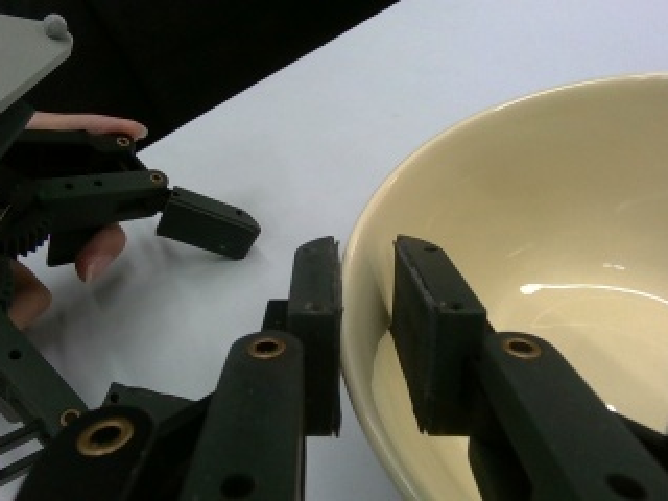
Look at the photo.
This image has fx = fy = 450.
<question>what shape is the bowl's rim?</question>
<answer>The rim is a smooth round curve, partly cut off by the frame.</answer>
<question>Find the distance between the surface at (257, 111) and the camera. [centimetres]</question>
<answer>29.3</answer>
<question>Distance from camera to the bowl at pixel (616, 241): does it exceed 20 cm? Reply YES or NO.</question>
<answer>NO.</answer>
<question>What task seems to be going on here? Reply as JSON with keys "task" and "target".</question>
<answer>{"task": "gripping the rim, maybe to lift or move it", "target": "cream bowl"}</answer>
<question>Determine whether the surface at (648, 358) or the surface at (142, 122) is closer to the camera.</question>
<answer>surface at (648, 358)</answer>
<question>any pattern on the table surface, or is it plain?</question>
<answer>The table surface looks plain, with no printed pattern.</answer>
